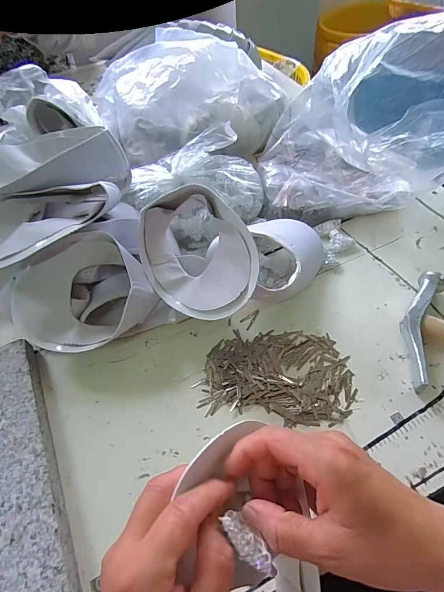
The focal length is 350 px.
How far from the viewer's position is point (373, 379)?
366mm

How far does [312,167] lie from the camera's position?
522 millimetres

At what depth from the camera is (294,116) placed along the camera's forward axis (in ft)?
1.75

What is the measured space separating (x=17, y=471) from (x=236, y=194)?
1.295ft

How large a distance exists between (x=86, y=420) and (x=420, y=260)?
444 mm

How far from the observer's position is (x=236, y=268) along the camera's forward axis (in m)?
0.35

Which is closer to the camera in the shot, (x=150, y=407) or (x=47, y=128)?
(x=150, y=407)

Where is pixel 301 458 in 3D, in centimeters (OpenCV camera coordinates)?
(4.6, 9.4, 20.4)

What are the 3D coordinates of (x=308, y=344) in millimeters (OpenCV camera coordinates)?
(97, 54, 395)

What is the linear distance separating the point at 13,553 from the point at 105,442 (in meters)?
0.11

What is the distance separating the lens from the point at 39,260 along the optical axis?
1.286ft

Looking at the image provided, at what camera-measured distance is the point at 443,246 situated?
0.46 m

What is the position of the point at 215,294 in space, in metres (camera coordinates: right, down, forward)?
(-0.007, -0.001, 0.356)

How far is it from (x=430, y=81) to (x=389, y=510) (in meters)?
0.52

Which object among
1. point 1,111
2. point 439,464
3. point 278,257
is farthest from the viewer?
point 1,111

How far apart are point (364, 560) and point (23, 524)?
27.0cm

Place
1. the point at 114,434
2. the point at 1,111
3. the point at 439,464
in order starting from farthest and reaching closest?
the point at 1,111 > the point at 114,434 > the point at 439,464

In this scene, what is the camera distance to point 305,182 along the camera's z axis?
1.627 feet

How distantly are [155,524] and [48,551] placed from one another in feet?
0.50

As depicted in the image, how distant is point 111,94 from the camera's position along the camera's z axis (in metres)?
0.56

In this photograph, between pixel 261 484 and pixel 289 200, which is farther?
pixel 289 200

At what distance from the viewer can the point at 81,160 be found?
1.334 feet

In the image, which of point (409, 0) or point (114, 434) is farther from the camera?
point (409, 0)
